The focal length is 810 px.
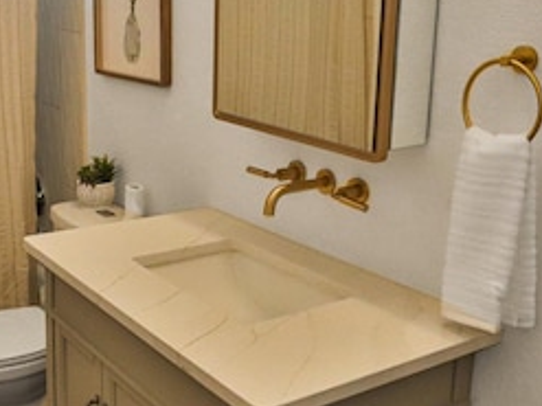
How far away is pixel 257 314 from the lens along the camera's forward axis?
1.87 meters

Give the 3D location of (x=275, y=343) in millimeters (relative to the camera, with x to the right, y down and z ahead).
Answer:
(3, 239, 1434)

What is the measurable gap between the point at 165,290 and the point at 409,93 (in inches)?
23.8

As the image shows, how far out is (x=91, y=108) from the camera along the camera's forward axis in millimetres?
2686

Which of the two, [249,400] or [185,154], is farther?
[185,154]

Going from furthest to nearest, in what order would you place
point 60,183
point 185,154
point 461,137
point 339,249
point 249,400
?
point 60,183, point 185,154, point 339,249, point 461,137, point 249,400

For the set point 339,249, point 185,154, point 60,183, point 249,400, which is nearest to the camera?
point 249,400

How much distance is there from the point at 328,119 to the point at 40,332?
1219 mm

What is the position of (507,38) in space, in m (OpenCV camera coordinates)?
(0.40, -0.28, 1.43)

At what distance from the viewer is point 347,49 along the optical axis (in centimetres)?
160

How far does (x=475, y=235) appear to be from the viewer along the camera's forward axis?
141 cm

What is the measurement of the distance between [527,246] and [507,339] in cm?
22

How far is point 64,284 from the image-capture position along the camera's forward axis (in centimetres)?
183

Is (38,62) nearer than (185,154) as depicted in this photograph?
No

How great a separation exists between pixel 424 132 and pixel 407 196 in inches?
5.5

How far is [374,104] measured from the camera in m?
1.54

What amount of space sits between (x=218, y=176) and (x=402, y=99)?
0.72 metres

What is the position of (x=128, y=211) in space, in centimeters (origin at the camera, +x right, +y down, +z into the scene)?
(-43, 3, 243)

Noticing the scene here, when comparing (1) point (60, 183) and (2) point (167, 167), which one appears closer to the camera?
(2) point (167, 167)

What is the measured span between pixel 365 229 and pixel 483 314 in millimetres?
394

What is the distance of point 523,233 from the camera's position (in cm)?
139

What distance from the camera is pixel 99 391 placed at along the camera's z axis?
1.76 m

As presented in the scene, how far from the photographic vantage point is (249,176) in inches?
80.0
